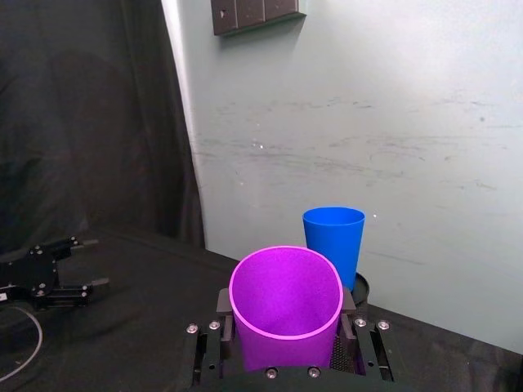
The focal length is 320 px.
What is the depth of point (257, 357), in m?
0.139
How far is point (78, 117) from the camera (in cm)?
81.3
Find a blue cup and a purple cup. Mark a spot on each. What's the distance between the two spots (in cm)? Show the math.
Blue cup: at (334, 242), depth ≈ 30.9 cm
Purple cup: at (285, 309), depth ≈ 17.7 cm
Gap across the image ≈ 6.0 cm
Depth gap = 30.9 − 17.7 = 13.2 cm
Distance = √(gap across the image² + depth gap²) = √(6.0² + 13.2²) = 14.5 cm
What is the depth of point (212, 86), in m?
0.950
